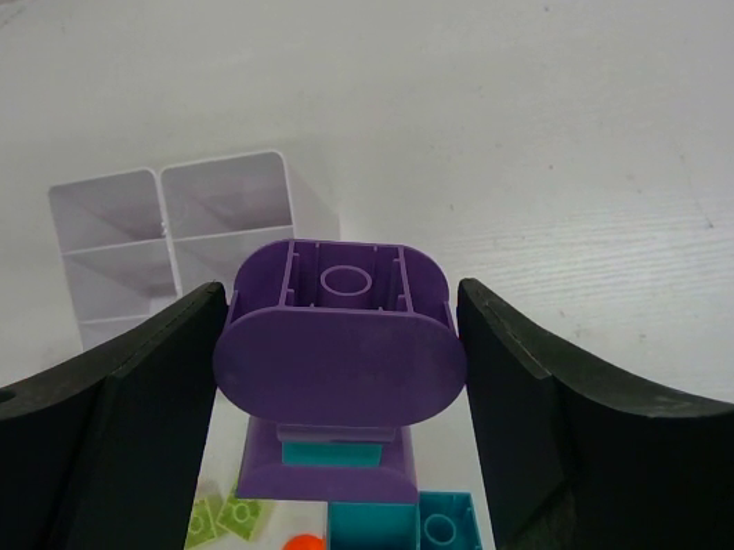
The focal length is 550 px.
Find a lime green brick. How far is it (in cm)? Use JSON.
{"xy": [243, 516], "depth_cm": 41.5}
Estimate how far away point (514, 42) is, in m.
0.490
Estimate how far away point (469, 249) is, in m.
0.448
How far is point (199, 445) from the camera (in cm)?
12.2
